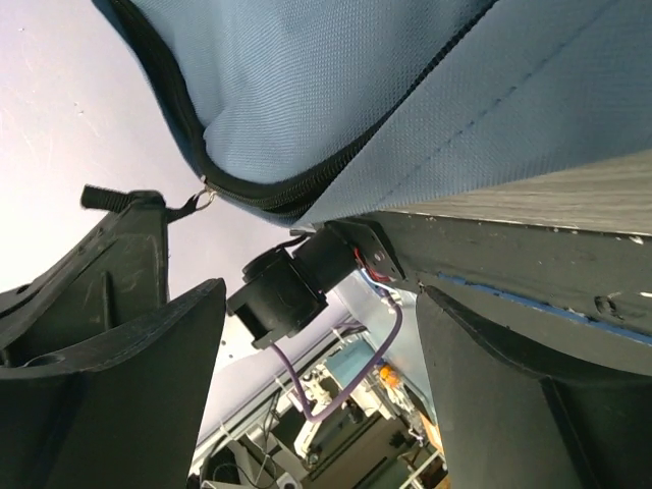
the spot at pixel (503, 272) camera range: 0.254 m
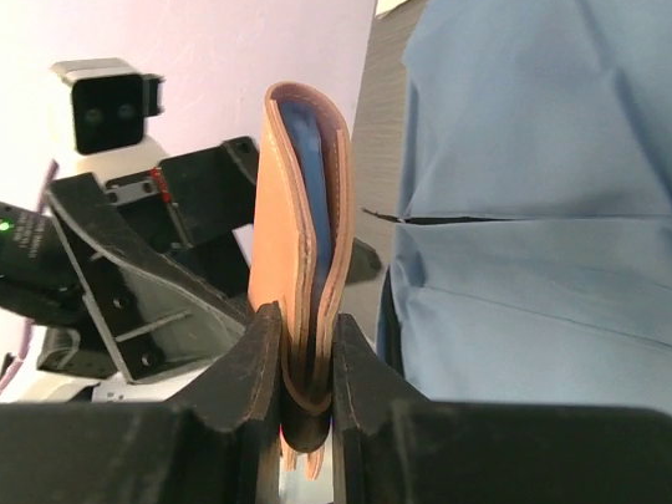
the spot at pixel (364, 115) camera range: 0.730 m
